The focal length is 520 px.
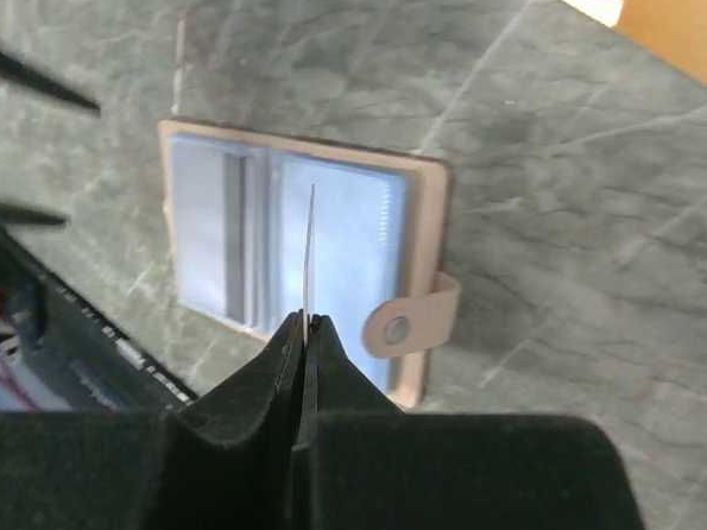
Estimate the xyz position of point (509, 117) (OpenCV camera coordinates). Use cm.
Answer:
(5.0, -4.8, 16.9)

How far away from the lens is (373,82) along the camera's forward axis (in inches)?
7.55

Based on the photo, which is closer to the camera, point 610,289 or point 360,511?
point 360,511

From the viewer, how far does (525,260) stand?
17.9cm

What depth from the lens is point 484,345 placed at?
0.198 metres

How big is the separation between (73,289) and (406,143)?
31.3 cm

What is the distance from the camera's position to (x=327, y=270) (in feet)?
0.731

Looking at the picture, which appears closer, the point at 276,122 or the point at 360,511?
the point at 360,511

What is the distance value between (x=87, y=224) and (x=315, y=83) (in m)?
0.222

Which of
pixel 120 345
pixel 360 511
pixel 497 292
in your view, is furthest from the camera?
pixel 120 345

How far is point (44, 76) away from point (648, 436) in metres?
0.235

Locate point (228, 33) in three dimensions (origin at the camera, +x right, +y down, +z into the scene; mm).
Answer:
(-56, -103, 225)

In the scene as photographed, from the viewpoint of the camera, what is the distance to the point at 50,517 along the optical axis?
0.028 metres

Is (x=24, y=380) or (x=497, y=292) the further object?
(x=24, y=380)

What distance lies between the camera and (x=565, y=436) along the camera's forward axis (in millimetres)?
33

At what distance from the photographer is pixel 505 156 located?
173 mm

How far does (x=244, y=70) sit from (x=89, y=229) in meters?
0.189

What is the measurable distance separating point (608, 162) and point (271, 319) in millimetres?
163

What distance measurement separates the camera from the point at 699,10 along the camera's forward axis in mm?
132

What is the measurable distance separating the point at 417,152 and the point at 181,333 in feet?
0.652

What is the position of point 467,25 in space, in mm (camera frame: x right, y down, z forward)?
(37, -78, 167)

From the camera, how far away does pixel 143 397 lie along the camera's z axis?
366 millimetres

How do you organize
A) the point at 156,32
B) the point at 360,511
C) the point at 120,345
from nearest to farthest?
1. the point at 360,511
2. the point at 156,32
3. the point at 120,345
